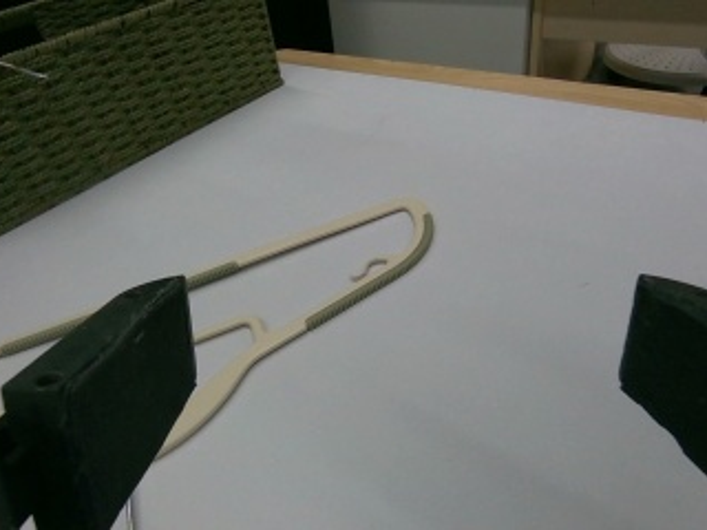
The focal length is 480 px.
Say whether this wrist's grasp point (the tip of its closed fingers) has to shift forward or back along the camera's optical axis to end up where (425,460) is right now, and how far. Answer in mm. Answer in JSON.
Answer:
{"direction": "forward", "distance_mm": 87}

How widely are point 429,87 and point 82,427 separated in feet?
1.62

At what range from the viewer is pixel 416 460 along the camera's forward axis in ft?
0.65

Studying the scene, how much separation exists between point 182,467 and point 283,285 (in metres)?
0.12

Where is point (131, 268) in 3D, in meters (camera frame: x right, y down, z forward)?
(-0.154, 0.002, 0.334)

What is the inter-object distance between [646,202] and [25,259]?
442mm

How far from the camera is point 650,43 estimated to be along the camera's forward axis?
1226 millimetres

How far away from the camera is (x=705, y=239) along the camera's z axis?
10.61 inches

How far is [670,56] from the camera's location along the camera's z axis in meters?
1.58

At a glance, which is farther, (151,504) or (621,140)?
(621,140)

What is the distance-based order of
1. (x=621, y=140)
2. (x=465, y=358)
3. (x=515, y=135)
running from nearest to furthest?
(x=465, y=358) < (x=621, y=140) < (x=515, y=135)

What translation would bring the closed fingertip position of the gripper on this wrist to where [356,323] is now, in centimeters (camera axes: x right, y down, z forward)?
(-0.9, 2.4, 15.1)

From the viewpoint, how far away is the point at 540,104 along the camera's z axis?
42.8 cm

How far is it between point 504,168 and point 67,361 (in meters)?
0.34

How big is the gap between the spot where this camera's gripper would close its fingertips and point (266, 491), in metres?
0.13

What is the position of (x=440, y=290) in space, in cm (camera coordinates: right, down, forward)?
(5.0, 1.4, 27.2)

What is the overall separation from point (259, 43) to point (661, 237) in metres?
0.44

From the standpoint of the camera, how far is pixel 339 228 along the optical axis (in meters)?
0.33

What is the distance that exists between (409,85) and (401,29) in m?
1.26

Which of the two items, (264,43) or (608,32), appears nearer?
(264,43)

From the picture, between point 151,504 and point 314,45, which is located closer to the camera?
point 151,504

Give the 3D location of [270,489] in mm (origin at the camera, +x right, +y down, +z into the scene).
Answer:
(-34, 94, 200)

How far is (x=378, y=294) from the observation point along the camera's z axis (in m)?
0.28

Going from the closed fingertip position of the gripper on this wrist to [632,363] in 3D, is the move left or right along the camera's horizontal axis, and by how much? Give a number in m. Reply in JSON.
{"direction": "right", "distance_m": 0.042}

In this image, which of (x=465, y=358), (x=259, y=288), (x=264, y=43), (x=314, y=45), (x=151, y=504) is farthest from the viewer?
(x=314, y=45)

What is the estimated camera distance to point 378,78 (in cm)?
53.7

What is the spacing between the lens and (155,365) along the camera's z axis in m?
0.08
